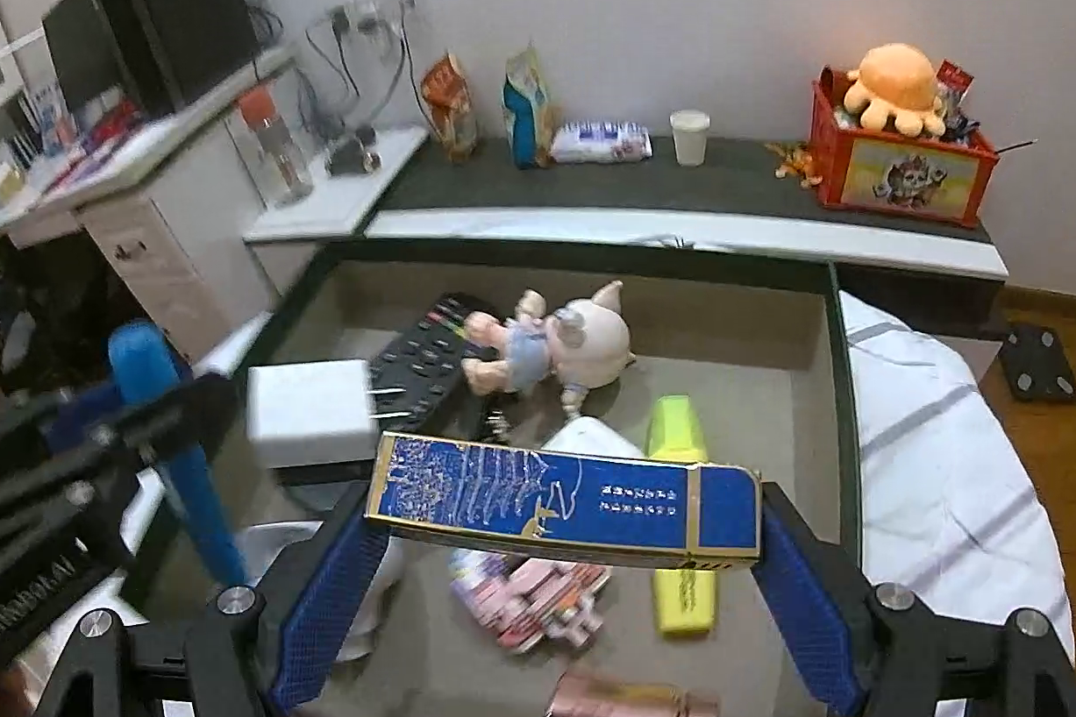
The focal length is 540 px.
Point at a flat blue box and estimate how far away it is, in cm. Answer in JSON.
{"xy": [572, 507], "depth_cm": 9.9}
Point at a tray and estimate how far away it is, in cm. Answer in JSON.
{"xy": [840, 415], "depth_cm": 18.8}
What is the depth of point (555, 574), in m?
0.184
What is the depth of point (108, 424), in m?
0.101
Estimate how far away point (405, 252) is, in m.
0.285
